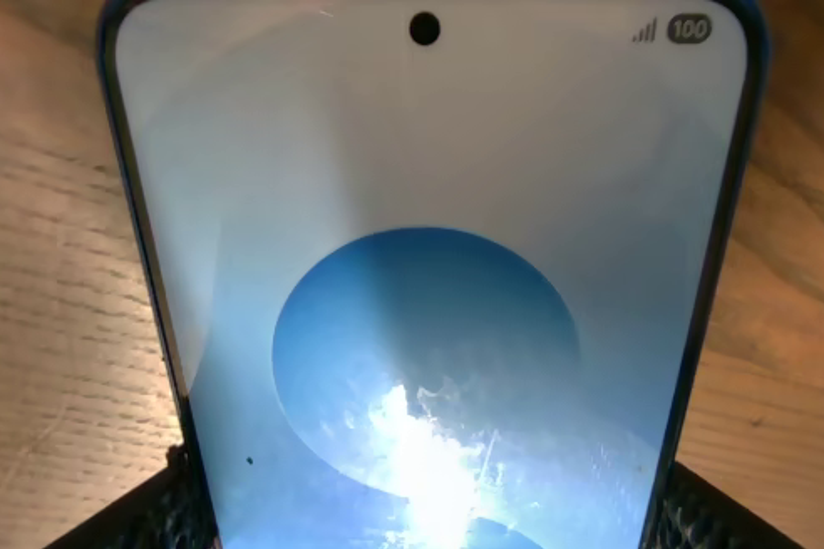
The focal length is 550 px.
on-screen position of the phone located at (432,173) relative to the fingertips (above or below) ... above
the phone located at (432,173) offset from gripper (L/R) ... right: 0.1 centimeters
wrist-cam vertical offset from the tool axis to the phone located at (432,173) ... up: 5.7 centimeters
